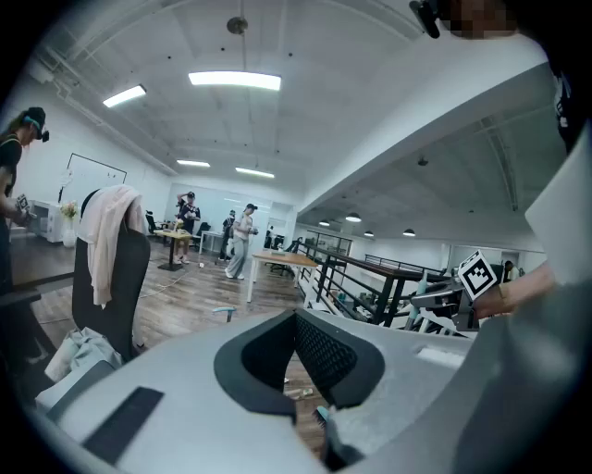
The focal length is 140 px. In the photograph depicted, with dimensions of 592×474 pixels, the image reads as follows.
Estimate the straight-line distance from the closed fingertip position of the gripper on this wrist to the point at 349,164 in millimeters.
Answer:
2335

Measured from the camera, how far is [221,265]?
3475 mm

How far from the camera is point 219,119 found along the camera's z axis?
9.166 ft

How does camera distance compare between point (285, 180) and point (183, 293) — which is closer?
point (183, 293)

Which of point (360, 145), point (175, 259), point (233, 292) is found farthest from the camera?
point (175, 259)

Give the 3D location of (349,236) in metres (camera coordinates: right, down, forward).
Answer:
(3.257, -0.167, 8.110)

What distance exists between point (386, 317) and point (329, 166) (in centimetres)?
286.6

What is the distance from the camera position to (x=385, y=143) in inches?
46.18

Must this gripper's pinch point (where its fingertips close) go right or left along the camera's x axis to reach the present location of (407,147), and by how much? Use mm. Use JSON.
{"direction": "right", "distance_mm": 1081}

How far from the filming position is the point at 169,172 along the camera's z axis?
14.151ft

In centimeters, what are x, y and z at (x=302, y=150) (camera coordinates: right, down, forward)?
(24.7, -272.6, 388.1)

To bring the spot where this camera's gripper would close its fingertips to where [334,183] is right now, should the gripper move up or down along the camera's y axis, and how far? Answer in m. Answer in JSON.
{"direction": "up", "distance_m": 1.056}

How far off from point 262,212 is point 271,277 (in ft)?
9.195

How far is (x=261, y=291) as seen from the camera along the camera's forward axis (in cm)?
249.7

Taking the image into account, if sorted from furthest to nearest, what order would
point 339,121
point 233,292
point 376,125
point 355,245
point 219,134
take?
point 355,245
point 219,134
point 339,121
point 233,292
point 376,125

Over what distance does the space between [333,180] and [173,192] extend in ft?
20.272

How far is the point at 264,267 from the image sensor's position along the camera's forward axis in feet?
14.163

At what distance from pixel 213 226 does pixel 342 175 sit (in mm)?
4842

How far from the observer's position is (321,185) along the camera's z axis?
3161 mm

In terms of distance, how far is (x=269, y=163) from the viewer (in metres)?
4.653

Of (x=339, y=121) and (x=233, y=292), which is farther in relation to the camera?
(x=339, y=121)

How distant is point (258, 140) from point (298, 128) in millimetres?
1374

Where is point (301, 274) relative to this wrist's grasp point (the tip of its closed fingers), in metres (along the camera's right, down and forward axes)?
(0.160, 0.903, 3.632)

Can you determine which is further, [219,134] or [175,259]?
[219,134]

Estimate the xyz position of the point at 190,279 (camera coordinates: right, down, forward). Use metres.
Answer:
(-1.902, 0.724, 2.160)

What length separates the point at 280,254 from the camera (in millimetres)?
2400

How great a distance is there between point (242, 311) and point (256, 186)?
4691 millimetres
